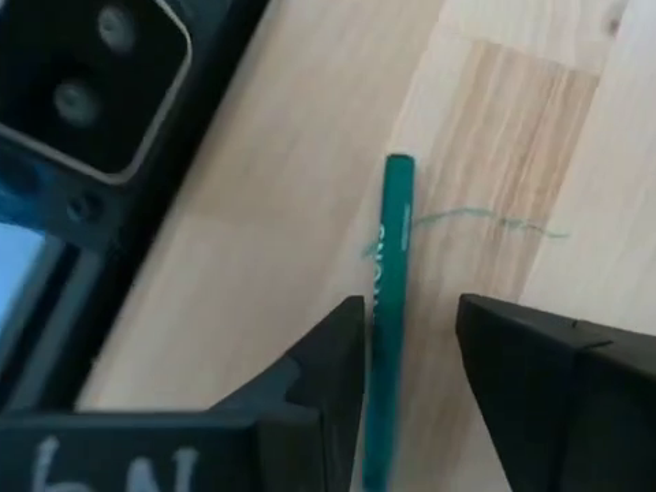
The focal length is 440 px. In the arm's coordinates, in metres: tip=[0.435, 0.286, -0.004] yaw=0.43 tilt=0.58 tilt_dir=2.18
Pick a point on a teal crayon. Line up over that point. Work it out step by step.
Teal crayon: at (395, 219)
Spot straight below the gripper: (418, 319)
Error right in the picture ≈ -0.005 m
Error up in the picture ≈ 0.023 m
Picture right, in the arm's axes = (cos(yaw), sin(yaw)) = (cos(0.43), sin(0.43)) = (0.909, 0.417)
Picture up, in the arm's axes = (-sin(yaw), cos(yaw)) = (-0.417, 0.909)
Move = error right × picture right + error up × picture up = -0.005 × (0.909, 0.417) + 0.023 × (-0.417, 0.909) = (-0.014, 0.019) m
Target = tip + move = (0.435, 0.286) + (-0.014, 0.019) = (0.421, 0.305) m
Distance to move = √((-0.014)² + 0.019²) = 0.024 m
Lined up before the move (within 0.02 m)? 0.024 ≥ 0.02, so no
